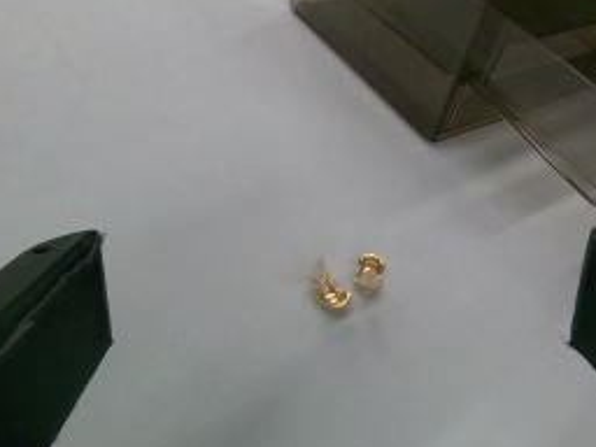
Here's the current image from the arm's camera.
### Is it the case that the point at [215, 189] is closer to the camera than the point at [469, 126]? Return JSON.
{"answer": true}

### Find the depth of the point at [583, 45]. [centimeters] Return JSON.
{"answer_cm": 24.8}

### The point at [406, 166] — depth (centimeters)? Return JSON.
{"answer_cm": 22.3}

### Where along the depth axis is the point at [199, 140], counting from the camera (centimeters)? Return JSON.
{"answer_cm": 21.7}

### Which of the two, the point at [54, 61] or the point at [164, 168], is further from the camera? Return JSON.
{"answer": "point at [54, 61]"}

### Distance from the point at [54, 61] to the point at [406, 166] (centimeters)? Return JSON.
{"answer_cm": 17.4}

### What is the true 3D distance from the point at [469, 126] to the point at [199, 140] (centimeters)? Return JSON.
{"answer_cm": 12.6}

